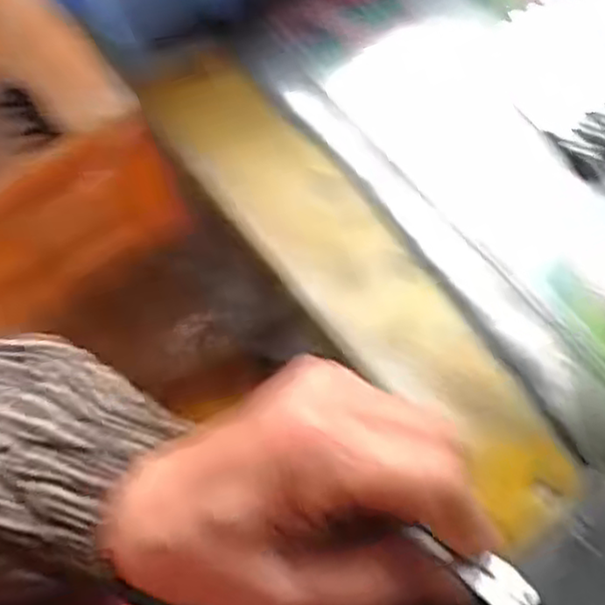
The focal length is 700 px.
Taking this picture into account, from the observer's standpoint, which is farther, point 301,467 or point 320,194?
point 320,194

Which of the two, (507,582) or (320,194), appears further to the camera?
(320,194)

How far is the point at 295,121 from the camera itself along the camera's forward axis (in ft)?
1.191

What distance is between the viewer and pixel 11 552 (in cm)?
26.2

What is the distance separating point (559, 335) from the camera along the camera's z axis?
29.8cm

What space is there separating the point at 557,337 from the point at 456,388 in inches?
2.00

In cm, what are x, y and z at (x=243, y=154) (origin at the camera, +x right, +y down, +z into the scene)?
(-2.9, -7.6, 35.9)

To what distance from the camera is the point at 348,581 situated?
224 mm

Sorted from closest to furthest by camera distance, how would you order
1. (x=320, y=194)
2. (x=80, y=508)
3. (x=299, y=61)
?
(x=80, y=508)
(x=320, y=194)
(x=299, y=61)

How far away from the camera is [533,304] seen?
12.04 inches

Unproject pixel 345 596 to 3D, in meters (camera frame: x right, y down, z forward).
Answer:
(0.015, 0.084, 0.224)

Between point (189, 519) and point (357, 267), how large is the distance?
0.130 metres

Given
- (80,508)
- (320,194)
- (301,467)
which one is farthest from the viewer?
(320,194)

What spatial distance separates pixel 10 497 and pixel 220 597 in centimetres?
7.8

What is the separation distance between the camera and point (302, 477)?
211 millimetres

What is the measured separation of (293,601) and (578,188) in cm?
22.0

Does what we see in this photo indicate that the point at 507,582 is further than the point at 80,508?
No

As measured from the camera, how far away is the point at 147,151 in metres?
0.523

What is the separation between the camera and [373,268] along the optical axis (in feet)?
1.039

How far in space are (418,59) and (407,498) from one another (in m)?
0.237

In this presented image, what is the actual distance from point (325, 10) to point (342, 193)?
126mm

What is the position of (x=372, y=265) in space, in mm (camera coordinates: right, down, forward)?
(32, -17, 318)

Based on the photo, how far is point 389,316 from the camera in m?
0.305
